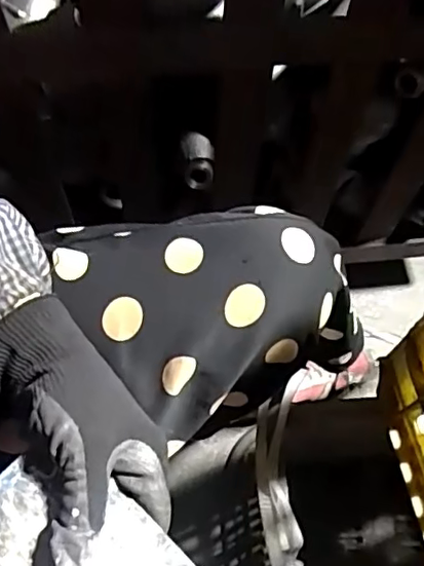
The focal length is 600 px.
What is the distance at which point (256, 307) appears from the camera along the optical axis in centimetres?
36.1

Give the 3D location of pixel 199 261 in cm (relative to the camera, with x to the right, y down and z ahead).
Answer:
(-0.7, -1.2, 37.1)

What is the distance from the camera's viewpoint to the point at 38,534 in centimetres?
31.2

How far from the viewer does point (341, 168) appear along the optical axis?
58.9 centimetres

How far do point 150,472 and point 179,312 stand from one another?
9.6 cm

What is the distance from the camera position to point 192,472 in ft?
2.466

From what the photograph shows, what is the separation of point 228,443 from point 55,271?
457 mm

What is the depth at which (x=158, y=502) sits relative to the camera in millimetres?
316

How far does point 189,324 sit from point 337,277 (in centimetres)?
12.0

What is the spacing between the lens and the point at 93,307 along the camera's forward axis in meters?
0.369

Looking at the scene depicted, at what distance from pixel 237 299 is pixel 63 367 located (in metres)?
0.109

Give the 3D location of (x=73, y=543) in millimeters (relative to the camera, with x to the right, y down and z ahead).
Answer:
(-69, 131, 294)

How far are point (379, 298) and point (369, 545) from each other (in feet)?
1.088

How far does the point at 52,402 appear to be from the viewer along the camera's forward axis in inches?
12.12

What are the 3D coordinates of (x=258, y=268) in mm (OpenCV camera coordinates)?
(28, -8, 363)

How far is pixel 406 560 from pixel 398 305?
1.108 feet

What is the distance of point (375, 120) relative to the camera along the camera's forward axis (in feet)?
1.713

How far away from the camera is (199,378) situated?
1.247 feet
